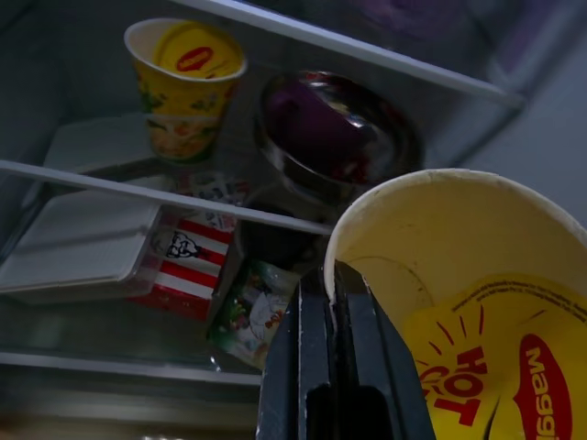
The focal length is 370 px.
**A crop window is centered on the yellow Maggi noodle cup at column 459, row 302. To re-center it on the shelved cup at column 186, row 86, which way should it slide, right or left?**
Left.

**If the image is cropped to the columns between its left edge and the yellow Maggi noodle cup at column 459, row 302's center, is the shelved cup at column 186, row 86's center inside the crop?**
Yes.

